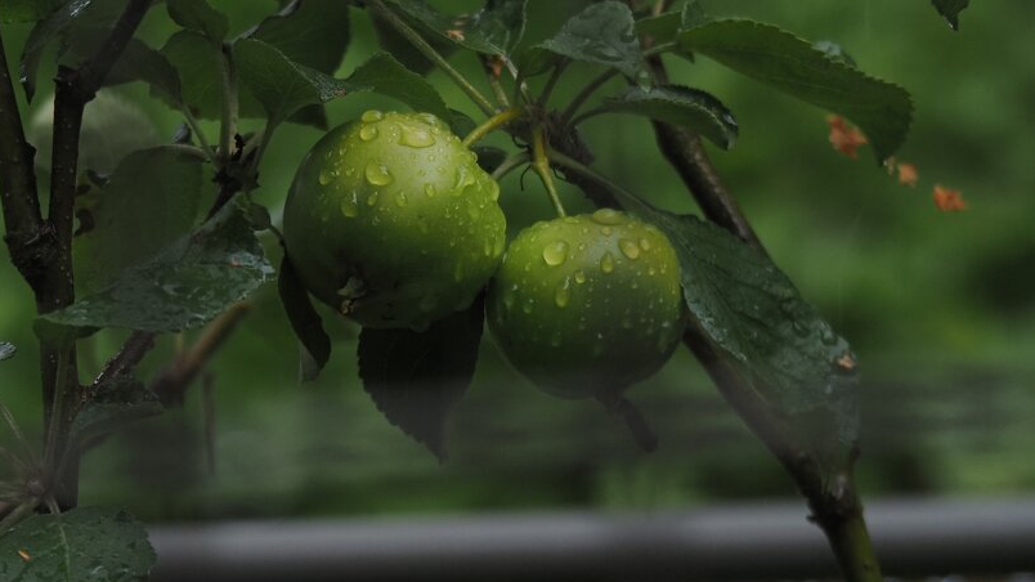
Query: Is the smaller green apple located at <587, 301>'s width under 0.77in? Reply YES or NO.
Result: NO
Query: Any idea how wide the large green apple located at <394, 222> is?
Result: 1.9in
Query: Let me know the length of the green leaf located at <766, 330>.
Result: 2.9in
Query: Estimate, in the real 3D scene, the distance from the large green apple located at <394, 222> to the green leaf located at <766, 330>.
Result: 3.6in
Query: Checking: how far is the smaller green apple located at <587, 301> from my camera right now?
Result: 23.4in
